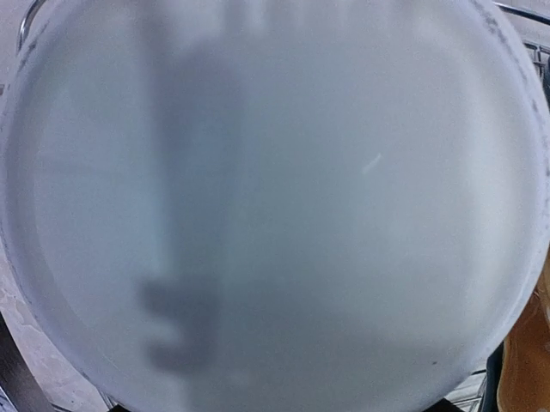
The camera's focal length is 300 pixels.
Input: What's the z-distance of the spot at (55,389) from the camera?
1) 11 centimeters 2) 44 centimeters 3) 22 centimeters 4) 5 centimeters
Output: 3)
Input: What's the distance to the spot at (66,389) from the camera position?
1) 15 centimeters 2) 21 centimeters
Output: 2)
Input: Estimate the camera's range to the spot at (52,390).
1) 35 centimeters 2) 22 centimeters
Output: 2)
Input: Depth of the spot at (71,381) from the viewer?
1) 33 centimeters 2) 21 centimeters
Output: 2)
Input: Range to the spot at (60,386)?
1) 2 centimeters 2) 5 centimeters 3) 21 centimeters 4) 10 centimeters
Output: 3)
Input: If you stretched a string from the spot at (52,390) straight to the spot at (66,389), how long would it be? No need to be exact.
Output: 3 centimeters
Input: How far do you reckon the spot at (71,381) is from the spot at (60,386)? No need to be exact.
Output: 3 centimeters
